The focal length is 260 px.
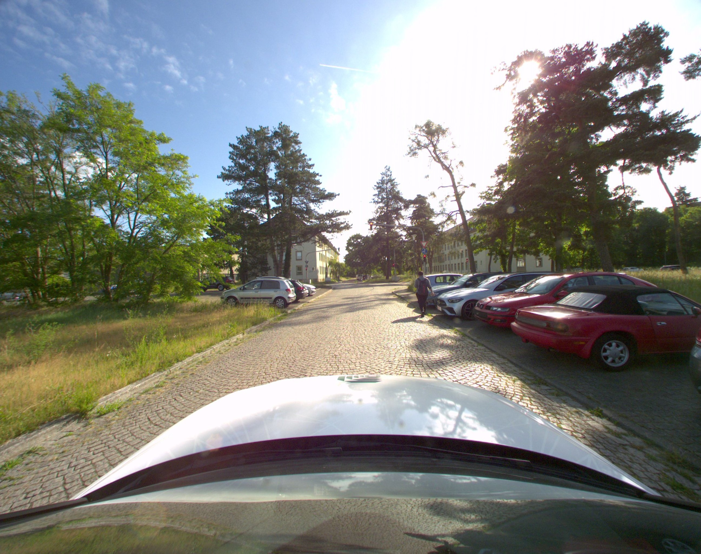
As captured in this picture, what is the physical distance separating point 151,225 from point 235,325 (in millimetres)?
7685

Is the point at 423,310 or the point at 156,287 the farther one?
the point at 156,287

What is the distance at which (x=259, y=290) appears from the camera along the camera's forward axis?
524 inches

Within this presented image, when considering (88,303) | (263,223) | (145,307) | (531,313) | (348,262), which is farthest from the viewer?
(348,262)

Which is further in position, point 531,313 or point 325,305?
point 325,305

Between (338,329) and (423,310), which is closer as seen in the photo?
(338,329)

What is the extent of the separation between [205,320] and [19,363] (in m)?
4.27

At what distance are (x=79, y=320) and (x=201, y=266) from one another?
4.79 metres

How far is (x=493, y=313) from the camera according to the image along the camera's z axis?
651cm

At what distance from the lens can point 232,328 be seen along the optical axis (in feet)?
23.3

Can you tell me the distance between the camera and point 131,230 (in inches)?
506

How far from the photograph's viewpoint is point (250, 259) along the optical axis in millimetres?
62730

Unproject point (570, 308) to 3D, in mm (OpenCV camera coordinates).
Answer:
(3731, 559, 4547)

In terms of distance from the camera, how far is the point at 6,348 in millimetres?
5814

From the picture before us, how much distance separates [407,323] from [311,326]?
9.68 feet

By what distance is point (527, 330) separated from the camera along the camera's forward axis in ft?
15.3

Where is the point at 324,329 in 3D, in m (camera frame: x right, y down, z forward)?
(-0.86, 1.50, 7.32)

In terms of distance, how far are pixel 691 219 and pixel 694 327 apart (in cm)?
10848

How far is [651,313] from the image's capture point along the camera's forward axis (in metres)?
4.00

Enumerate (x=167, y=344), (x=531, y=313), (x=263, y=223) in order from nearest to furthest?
1. (x=531, y=313)
2. (x=167, y=344)
3. (x=263, y=223)

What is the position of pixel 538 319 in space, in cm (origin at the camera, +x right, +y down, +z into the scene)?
(314, 75, 450)

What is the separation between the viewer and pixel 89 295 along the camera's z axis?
11.7 m

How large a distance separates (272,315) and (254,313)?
5.08 feet
